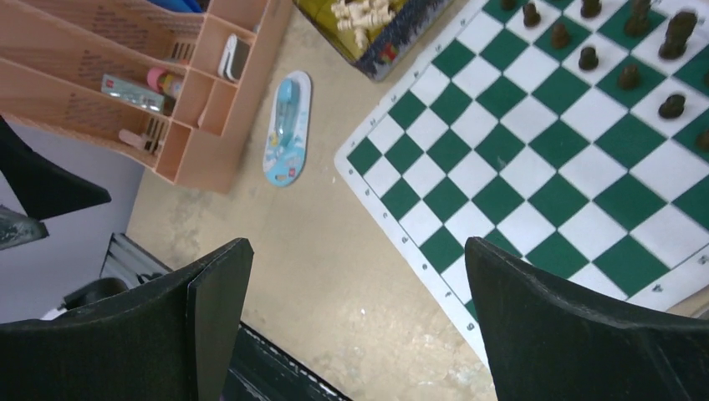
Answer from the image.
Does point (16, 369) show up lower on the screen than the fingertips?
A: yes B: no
A: yes

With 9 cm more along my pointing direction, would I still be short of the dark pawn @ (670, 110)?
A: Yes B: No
A: Yes

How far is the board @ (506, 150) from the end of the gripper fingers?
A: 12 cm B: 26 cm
B: 26 cm

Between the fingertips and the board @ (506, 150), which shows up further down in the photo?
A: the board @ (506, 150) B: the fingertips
B: the fingertips

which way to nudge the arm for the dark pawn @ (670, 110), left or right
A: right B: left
A: right

